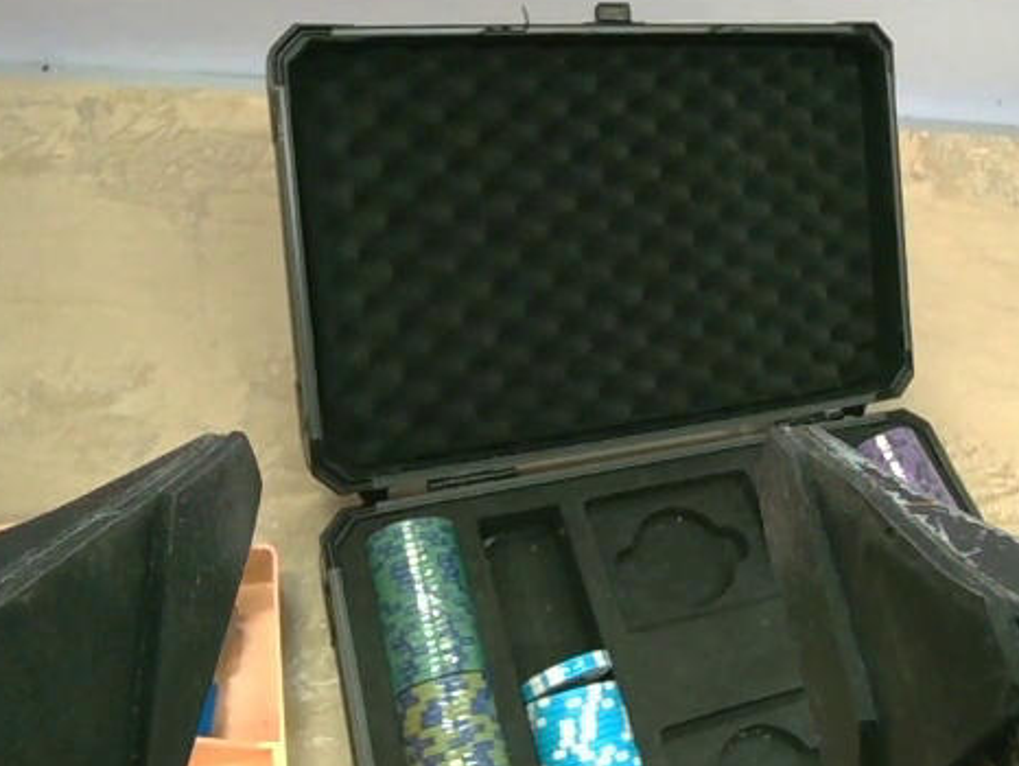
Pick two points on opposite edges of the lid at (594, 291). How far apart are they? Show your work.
Actual size ≈ 20.9 cm
Edges: (577, 24), (605, 446)
Apparent size = √((605 - 577)² + (446 - 24)²) = 423 px
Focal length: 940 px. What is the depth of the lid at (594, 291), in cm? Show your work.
Depth = focal length · actual size / apparent size = 940 · 20.9 / 423 = 46.4 cm
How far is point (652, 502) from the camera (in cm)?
46.7
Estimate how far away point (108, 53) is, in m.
0.636
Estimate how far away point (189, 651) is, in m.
0.120
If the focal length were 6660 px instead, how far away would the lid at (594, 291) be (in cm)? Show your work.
Depth = focal length · actual size / apparent size = 6660 · 20.9 / 423 = 329.1 cm
